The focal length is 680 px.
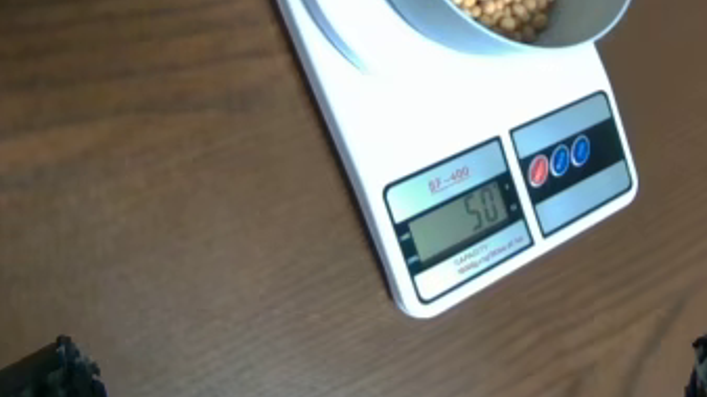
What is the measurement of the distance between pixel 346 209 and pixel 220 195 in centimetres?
5.6

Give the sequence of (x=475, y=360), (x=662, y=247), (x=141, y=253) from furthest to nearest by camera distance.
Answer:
(x=662, y=247), (x=475, y=360), (x=141, y=253)

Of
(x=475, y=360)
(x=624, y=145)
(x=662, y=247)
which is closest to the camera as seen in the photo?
(x=475, y=360)

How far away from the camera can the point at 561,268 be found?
349 mm

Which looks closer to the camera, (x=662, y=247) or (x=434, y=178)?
(x=434, y=178)

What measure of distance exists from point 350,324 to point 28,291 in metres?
0.13

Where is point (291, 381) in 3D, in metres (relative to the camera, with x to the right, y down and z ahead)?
(-0.025, 0.075, 0.290)

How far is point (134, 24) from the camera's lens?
28.2 centimetres

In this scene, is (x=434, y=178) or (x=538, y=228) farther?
(x=538, y=228)

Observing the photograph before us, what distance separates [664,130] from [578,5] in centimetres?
13.3

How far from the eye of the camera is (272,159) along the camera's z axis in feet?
0.98

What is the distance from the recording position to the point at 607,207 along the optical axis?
1.135ft

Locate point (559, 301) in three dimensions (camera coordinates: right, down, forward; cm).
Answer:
(10.6, 5.3, 34.6)

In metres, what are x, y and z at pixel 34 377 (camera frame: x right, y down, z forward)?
(-0.041, 0.023, 0.092)

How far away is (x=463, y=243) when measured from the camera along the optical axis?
1.011 ft

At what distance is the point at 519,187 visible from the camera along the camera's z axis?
32.2 cm

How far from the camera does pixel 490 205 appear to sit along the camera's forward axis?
315mm

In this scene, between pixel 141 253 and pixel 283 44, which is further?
pixel 283 44

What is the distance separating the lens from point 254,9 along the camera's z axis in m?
0.30

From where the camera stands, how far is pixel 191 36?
0.29 metres

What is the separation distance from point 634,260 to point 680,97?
10.9 centimetres

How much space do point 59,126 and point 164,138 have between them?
3.9 centimetres

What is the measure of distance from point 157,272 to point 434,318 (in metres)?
0.12
